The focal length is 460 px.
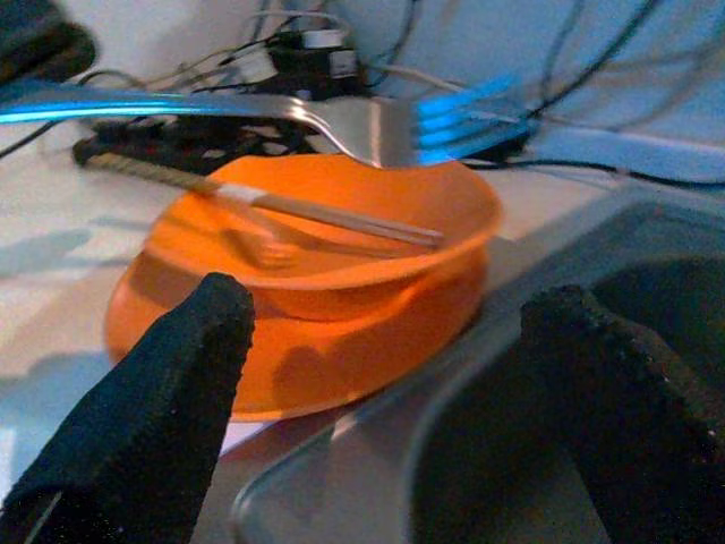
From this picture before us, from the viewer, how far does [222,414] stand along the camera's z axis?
8.2cm

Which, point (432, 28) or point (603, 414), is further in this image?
point (432, 28)

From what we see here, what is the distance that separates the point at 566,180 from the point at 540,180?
0.077 ft

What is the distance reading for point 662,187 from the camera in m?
0.400

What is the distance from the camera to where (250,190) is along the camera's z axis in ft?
0.942

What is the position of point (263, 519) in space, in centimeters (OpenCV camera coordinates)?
(-3.4, 8.7, 15.8)

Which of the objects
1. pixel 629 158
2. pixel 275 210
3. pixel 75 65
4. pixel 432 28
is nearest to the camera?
pixel 75 65

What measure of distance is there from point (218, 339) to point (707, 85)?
1.496 feet

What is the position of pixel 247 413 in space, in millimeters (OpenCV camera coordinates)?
(-46, 58, 182)

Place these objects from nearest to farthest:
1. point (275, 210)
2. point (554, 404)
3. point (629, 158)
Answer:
point (554, 404) → point (275, 210) → point (629, 158)

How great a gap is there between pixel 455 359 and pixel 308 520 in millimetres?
104

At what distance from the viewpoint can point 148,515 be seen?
0.197 ft

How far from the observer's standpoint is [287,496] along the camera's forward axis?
0.165 meters

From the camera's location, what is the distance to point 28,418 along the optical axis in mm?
210

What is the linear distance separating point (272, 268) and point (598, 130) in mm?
360

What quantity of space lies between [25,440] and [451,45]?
0.535m

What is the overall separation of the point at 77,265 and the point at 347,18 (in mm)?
513

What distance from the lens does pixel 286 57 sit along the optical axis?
2.016 feet

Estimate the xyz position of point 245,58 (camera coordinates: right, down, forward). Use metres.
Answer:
(-0.159, -0.291, 0.623)

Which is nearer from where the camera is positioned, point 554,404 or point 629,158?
point 554,404

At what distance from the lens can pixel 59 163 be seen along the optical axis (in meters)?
0.583

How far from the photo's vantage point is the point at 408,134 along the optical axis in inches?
6.12

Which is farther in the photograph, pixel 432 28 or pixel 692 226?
pixel 432 28
